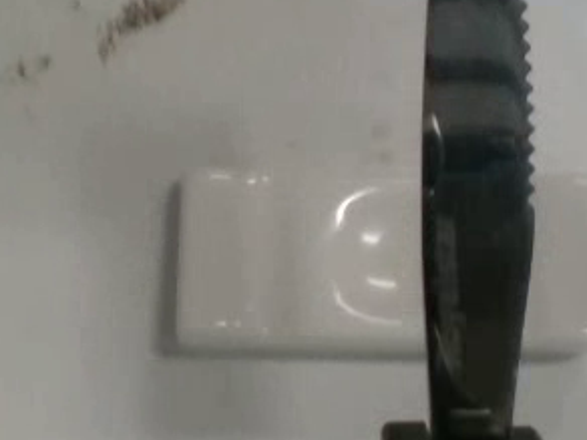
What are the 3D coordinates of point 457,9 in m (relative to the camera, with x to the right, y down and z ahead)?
(0.022, -0.029, 0.168)

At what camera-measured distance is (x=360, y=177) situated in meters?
0.304

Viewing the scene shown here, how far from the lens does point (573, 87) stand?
12.63 inches

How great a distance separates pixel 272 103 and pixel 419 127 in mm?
38

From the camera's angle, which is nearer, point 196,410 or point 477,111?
point 477,111

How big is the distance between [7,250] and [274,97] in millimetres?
78

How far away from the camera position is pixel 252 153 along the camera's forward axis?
1.020ft

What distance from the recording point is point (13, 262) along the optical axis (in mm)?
302

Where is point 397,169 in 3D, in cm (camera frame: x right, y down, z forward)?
(2.6, -1.3, 31.4)

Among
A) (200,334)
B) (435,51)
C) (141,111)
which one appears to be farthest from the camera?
(141,111)

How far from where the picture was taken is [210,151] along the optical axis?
310 millimetres

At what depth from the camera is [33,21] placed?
0.311 meters

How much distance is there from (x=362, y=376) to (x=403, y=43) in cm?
8.7

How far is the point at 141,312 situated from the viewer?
303mm

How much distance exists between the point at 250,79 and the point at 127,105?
0.032 m

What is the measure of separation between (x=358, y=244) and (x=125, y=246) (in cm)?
5.9

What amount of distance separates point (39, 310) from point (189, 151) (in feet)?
0.182

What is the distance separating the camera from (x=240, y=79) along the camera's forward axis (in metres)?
0.313

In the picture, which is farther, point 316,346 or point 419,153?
point 419,153

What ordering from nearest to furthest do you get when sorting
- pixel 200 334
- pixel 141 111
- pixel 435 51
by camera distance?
1. pixel 435 51
2. pixel 200 334
3. pixel 141 111

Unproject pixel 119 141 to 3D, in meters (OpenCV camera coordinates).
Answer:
(-0.044, -0.020, 0.308)

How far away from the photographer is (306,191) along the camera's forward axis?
0.299 m
